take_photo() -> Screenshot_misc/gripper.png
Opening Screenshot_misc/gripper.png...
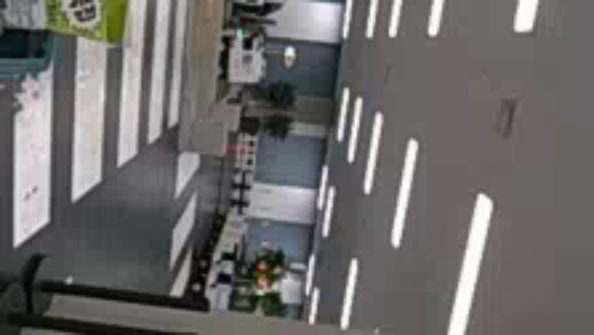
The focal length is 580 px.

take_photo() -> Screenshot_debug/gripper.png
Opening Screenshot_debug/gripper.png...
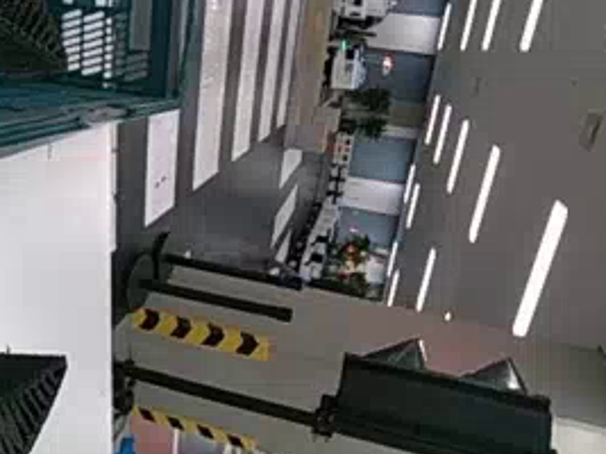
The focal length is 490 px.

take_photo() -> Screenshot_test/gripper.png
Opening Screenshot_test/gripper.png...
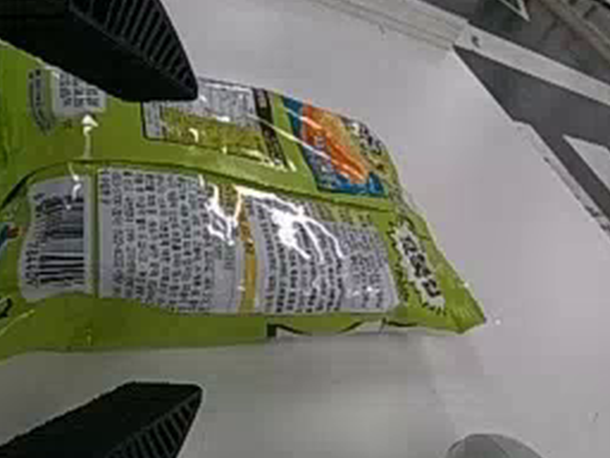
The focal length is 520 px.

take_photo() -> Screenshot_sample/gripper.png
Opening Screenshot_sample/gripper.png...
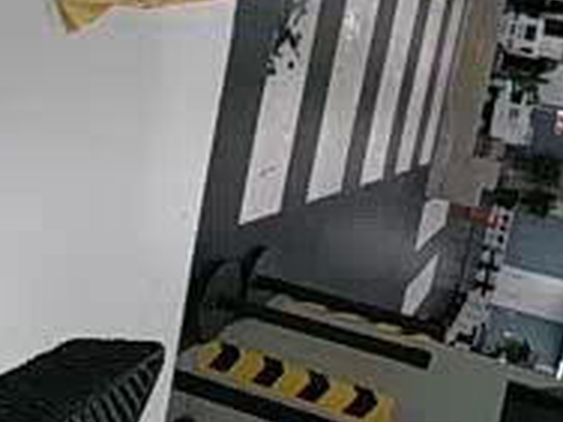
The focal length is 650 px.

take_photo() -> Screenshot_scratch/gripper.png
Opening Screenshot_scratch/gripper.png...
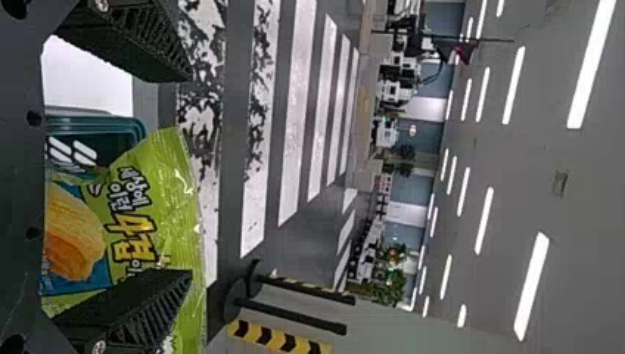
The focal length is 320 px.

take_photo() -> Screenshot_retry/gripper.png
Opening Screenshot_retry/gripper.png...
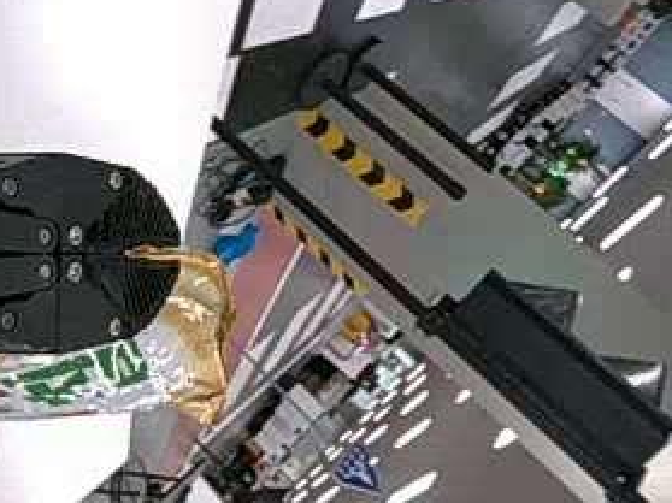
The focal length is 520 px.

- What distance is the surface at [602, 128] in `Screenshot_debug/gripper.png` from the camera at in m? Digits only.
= 3.69
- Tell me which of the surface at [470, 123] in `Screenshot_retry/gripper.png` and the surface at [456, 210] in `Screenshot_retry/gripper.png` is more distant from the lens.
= surface at [470, 123] in `Screenshot_retry/gripper.png`
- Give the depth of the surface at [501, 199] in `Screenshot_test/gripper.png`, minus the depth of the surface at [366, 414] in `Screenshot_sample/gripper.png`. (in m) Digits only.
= -1.98
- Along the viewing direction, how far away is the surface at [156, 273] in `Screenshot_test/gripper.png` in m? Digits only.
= 0.20
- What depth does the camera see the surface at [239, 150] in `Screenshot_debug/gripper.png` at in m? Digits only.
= 4.40
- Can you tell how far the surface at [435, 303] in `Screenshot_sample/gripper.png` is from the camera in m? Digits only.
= 9.97
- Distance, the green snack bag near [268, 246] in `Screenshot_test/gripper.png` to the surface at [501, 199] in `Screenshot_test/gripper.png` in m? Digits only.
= 0.31
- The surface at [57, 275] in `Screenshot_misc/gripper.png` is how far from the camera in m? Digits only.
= 3.08
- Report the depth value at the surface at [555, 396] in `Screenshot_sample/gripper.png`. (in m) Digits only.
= 1.59
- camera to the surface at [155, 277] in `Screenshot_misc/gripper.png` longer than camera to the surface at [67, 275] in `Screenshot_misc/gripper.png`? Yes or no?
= Yes
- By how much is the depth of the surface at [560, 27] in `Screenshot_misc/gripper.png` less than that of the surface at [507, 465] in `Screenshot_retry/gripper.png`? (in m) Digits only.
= 2.27
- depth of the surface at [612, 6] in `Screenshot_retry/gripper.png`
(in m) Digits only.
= 5.46
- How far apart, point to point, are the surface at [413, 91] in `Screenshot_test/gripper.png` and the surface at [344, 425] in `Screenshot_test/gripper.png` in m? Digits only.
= 0.40
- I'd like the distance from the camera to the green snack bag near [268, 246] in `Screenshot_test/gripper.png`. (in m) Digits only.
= 0.22
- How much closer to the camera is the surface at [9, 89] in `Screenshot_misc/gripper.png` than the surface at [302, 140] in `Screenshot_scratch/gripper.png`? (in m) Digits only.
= 1.26
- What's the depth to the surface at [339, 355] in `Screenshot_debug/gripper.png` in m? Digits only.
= 2.70
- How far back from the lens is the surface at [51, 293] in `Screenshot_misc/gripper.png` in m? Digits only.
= 2.98
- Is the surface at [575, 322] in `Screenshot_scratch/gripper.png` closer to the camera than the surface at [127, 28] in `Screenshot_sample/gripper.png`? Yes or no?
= No
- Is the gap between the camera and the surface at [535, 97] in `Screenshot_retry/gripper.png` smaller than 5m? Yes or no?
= No
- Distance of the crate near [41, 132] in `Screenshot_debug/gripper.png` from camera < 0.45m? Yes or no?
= Yes
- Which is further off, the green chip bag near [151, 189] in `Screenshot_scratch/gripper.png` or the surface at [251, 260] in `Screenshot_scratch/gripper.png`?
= surface at [251, 260] in `Screenshot_scratch/gripper.png`
